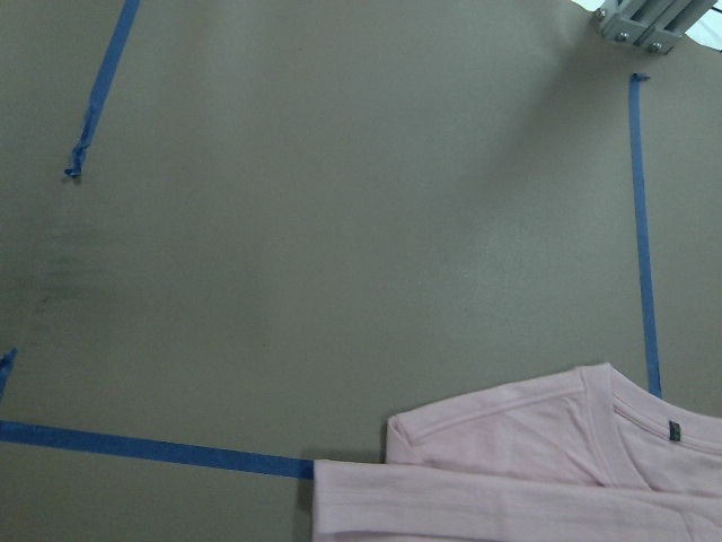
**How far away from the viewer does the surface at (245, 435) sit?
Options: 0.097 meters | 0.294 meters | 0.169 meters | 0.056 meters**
0.294 meters

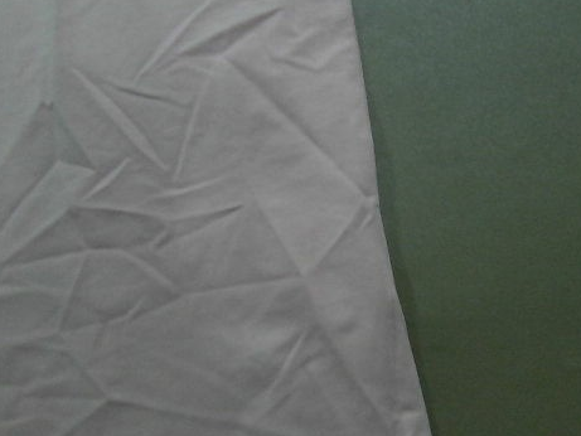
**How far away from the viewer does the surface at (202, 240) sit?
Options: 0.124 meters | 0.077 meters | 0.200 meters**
0.200 meters

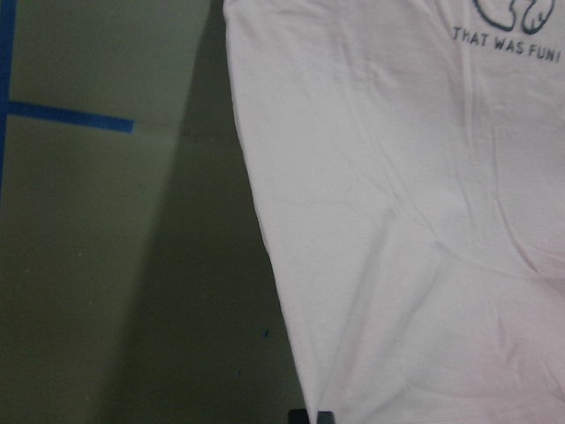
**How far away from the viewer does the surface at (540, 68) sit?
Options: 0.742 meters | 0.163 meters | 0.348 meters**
0.348 meters

